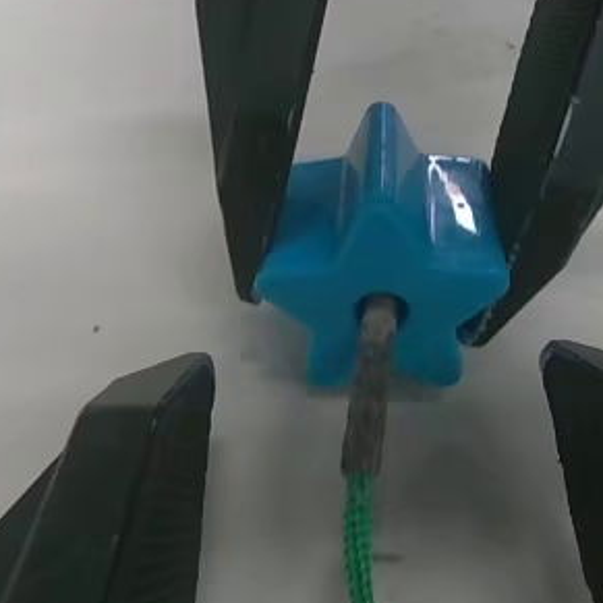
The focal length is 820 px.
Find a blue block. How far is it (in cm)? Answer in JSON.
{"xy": [392, 218], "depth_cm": 9.9}
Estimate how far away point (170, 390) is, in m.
0.08
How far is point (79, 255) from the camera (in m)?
0.14
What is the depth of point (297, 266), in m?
0.11
